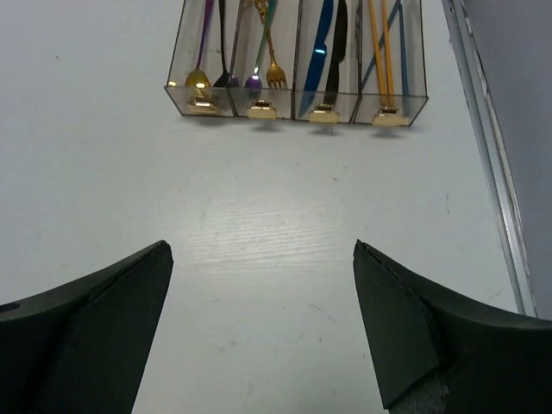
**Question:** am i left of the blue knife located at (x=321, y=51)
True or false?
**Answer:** true

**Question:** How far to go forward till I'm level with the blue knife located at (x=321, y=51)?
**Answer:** 40.6 cm

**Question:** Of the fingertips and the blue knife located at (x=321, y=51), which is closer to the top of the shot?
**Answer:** the blue knife located at (x=321, y=51)

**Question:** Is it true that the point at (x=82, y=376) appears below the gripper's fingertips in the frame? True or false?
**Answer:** true

